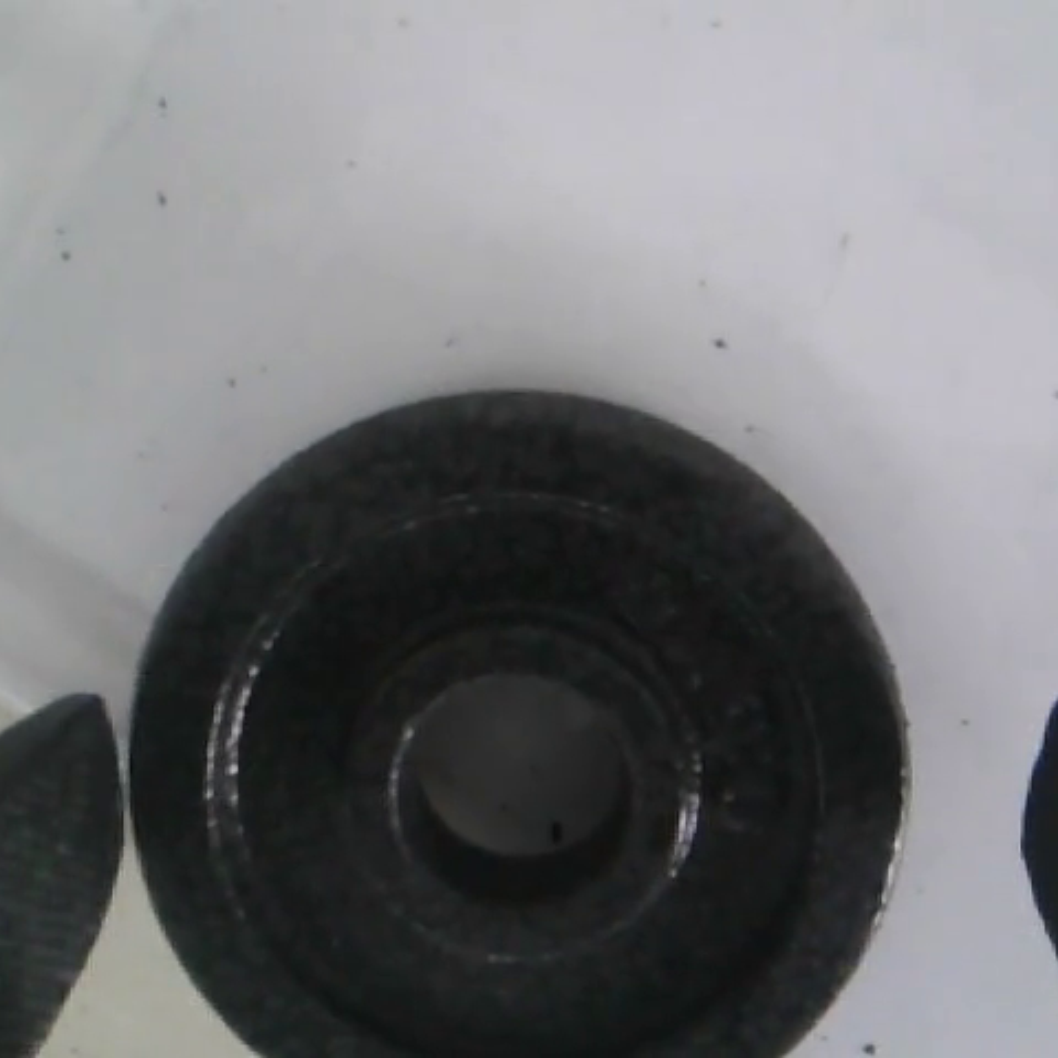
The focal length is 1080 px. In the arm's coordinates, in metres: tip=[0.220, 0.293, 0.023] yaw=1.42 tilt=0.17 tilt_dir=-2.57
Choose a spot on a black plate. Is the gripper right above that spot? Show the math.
Black plate: pixel (523, 748)
Going straight down, the gripper lands at: (591, 729)
Gap right in the picture ≈ -0.010 m
Gap up in the picture ≈ -0.008 m
Picture right, in the arm's axes = (cos(yaw), sin(yaw)) = (cos(1.42), sin(1.42)) = (0.150, 0.989)
Picture up, in the arm's axes = (-sin(yaw), cos(yaw)) = (-0.989, 0.150)
Move = gap right × picture right + gap up × picture up = -0.010 × (0.150, 0.989) + (-0.008) × (-0.989, 0.150) = (0.006, -0.011) m
Goal = tip + move = (0.220, 0.293) + (0.006, -0.011) = (0.226, 0.282) m
Distance to move = √(0.006² + (-0.011)²) = 0.013 m
Lined up (within 0.02 m)? 0.013 < 0.02, so yes
